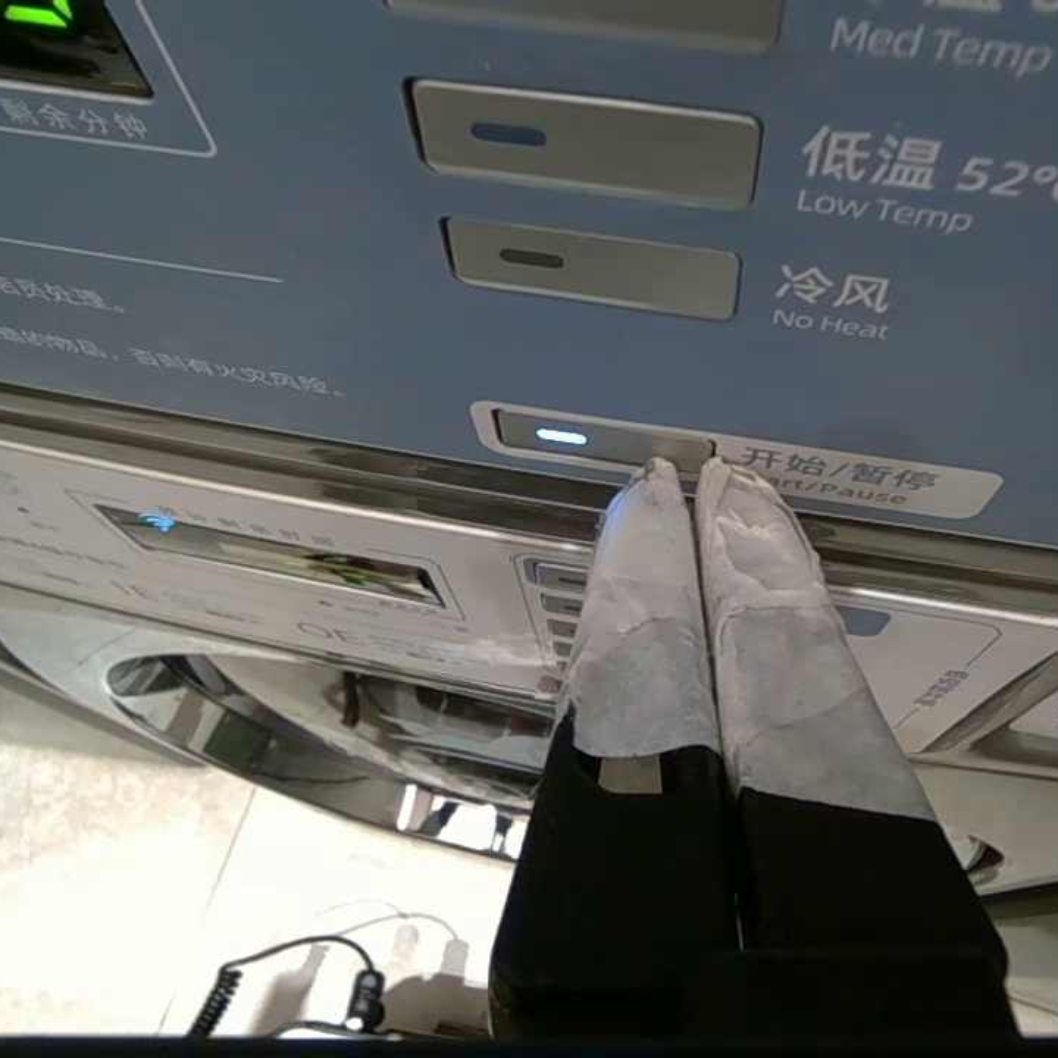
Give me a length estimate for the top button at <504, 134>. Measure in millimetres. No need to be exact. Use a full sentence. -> End to end, the top button at <504, 134> spans about 27 mm.
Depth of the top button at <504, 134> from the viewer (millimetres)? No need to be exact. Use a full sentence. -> The camera is separated from the top button at <504, 134> by 76 mm.
